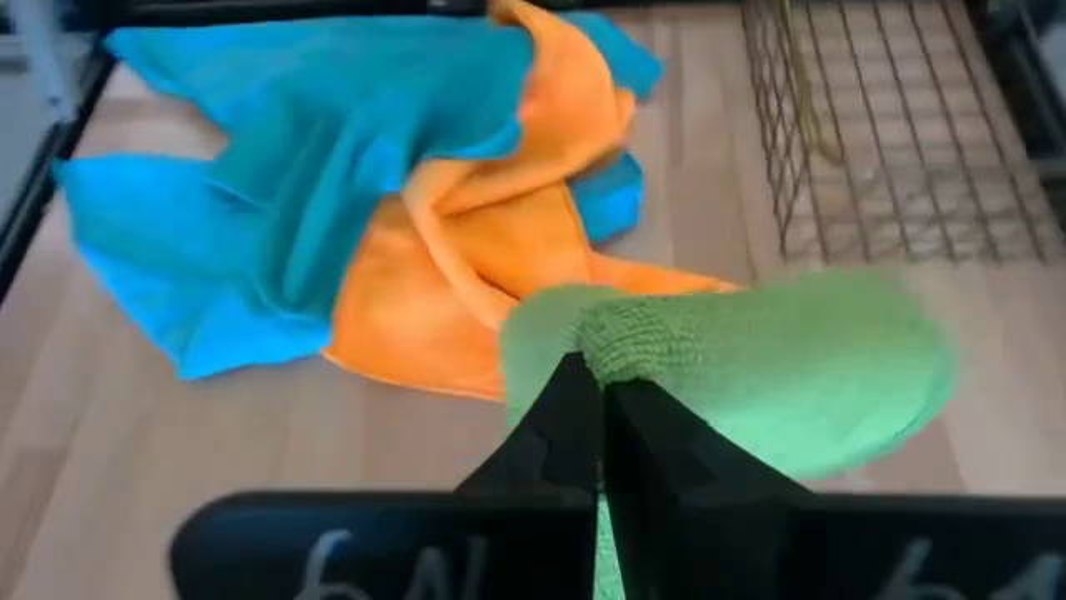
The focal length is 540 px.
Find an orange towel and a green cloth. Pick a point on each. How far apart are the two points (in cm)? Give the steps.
Orange towel: pixel (472, 242), depth ≈ 33.0 cm
Green cloth: pixel (808, 360), depth ≈ 11.8 cm
Gap across the image ≈ 10.8 cm
Depth gap = 33.0 − 11.8 = 21.2 cm
Straight-line distance = √(gap across the image² + depth gap²) = √(10.8² + 21.2²) = 23.8 cm
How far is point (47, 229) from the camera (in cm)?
40.2
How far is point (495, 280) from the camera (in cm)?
32.5
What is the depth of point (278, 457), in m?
0.316
